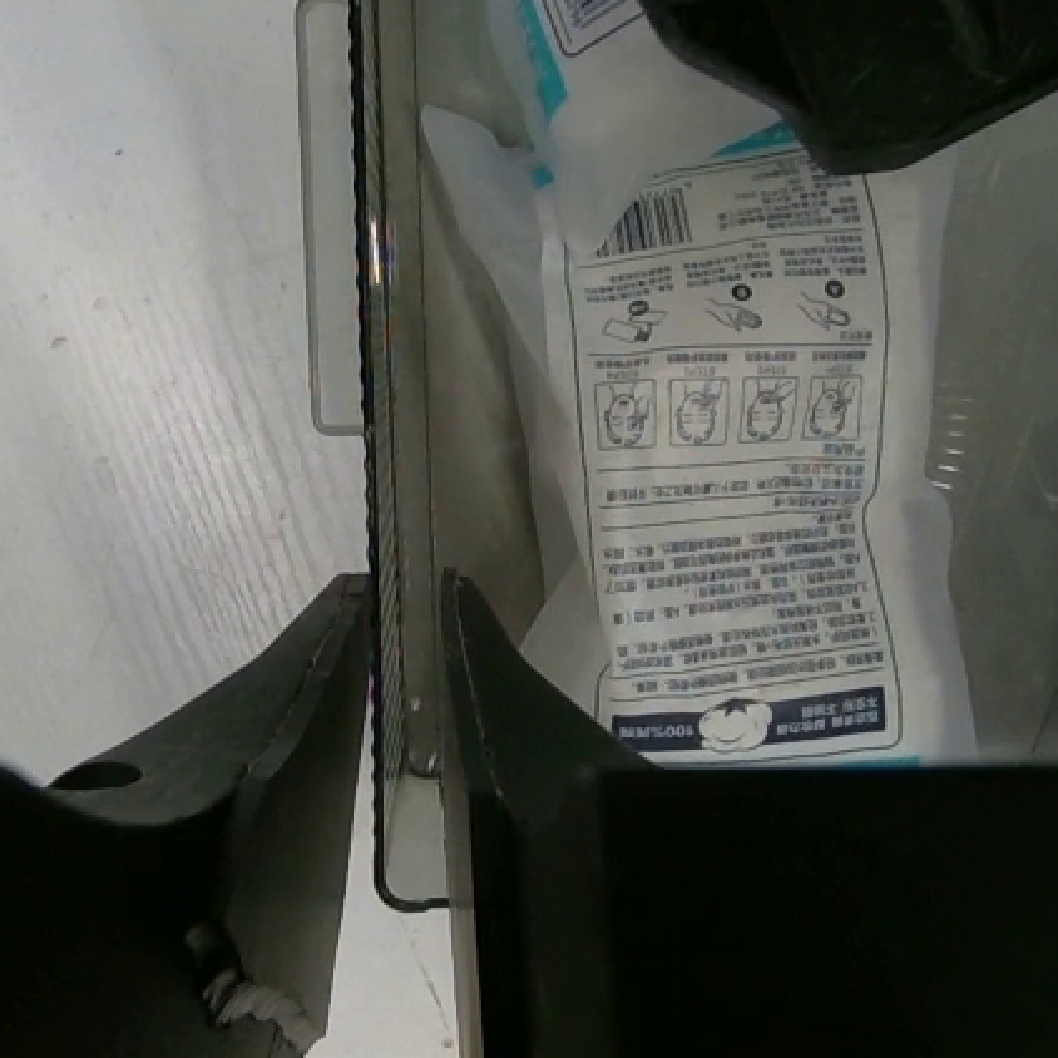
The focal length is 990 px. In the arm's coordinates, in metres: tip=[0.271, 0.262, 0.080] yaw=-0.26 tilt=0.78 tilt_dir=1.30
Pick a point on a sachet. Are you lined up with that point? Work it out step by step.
Sachet: at (720, 452)
Going straight down, the gripper lands at: (411, 543)
Gap right in the image: about 0.052 m
Gap up in the image: about 0.021 m
Image right, in the arm's axes = (cos(yaw), sin(yaw)) = (cos(-0.26), sin(-0.26)) = (0.966, -0.257)
Image up, in the arm's axes = (-sin(yaw), cos(yaw)) = (0.257, 0.966)
Move = gap right * image right + gap up * image up = 0.052 * (0.966, -0.257) + 0.021 * (0.257, 0.966) = (0.056, 0.007) m
New position = tip + move = (0.271, 0.262) + (0.056, 0.007) = (0.327, 0.269) m
Length of the move = sqrt(0.056^2 + 0.007^2) = 0.056 m
Lined up (within 0.02 m)? 0.056 >= 0.02, so no
